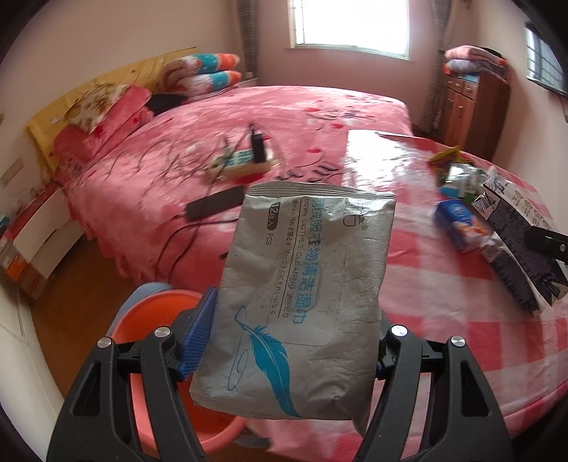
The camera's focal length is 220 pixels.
What distance is pixel (139, 113) from the camera at? No need to be exact. -> Around 108 centimetres
I'm wondering how far the pink bed near (284, 117) is from the phone near (213, 206). No need to be exact. -> Around 59 centimetres
Tell me how much more distant pixel (452, 172) is than the blue packet near (458, 220). No need to be exact. -> Around 8 centimetres
Is the red-checked cloth near (443, 284) farther from the camera than the power strip near (245, 160), or is it the other way around? -> The power strip
I need to know if the orange basin near (152, 316) is closer than 10 centimetres to the camera. -> No
camera to the pink bed near (284, 117) distance pls
No need to be exact. -> Around 83 centimetres
The phone near (213, 206) — depth? No need to be exact. -> Around 44 centimetres
Has pixel (397, 68) got more than 400 centimetres of space between it and the camera? -> No
